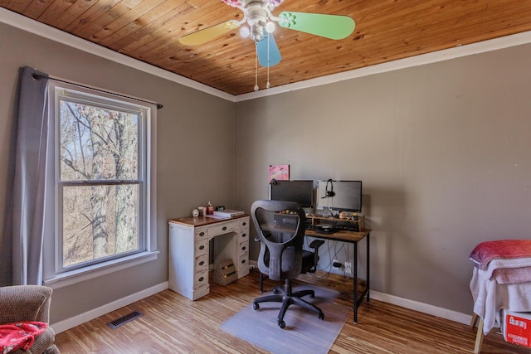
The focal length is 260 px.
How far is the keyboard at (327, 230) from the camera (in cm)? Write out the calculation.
Endpoints: (315, 230), (337, 230)
True span ≈ 22.2 cm
Span in pixels = 337 - 315 = 22 px
Depth = focal length * true span / span in pixels = 260 * 22.2 / 22 = 262.4 cm
